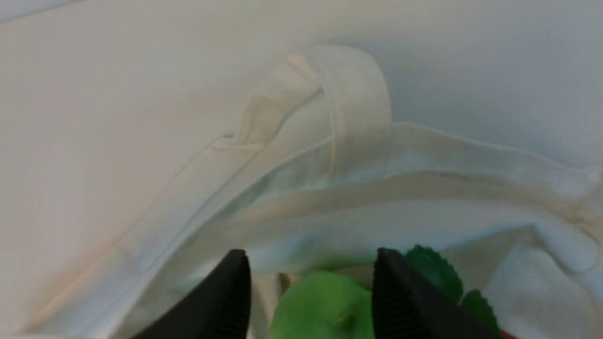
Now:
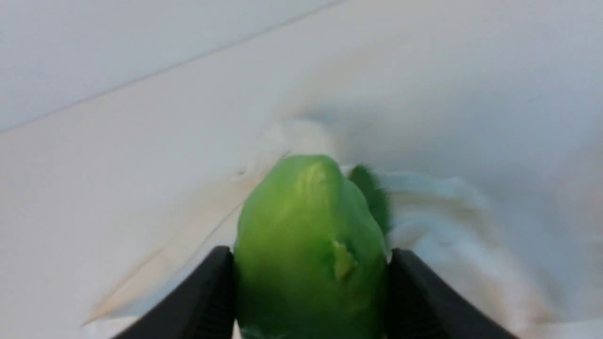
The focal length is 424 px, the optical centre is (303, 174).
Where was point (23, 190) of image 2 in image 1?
out of view
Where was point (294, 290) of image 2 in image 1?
moved
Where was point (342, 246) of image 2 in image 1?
moved
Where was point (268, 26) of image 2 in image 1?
out of view
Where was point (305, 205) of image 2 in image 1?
moved
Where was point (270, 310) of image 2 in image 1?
moved
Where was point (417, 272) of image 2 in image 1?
on the gripper
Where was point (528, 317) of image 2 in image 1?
out of view
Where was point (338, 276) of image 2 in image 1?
moved
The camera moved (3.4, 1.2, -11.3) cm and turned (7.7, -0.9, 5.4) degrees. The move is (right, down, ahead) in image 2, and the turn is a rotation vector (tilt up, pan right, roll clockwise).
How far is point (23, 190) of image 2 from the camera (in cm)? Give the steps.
Same point in image 1: out of view, so can't triangulate
Depth ≈ 41.2 cm
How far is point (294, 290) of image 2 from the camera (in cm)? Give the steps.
Same point in image 1: it moved, so can't triangulate
Depth ≈ 9.6 cm
